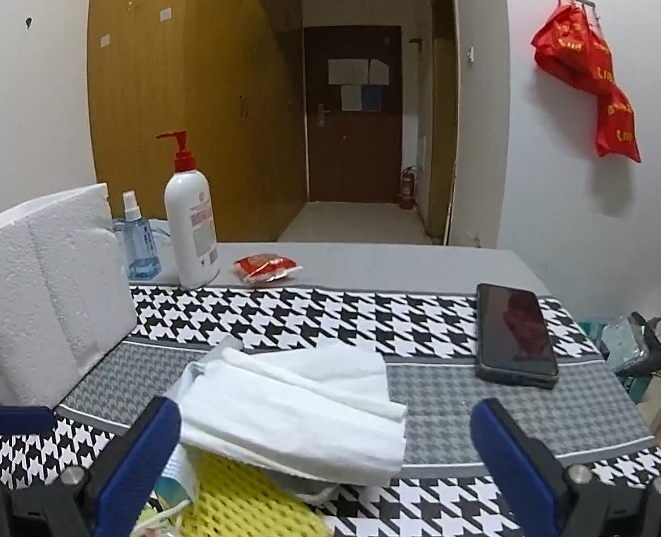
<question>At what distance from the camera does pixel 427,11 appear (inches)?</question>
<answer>Approximately 90.6 in.</answer>
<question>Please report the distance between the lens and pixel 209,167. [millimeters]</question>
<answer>Estimated at 1574 mm.</answer>
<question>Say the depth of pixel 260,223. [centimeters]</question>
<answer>It's roughly 240.2 cm from the lens.</answer>
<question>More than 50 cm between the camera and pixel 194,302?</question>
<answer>no</answer>
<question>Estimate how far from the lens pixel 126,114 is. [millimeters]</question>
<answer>About 1311 mm from the camera.</answer>
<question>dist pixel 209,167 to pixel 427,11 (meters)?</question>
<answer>Close to 2.325 m.</answer>
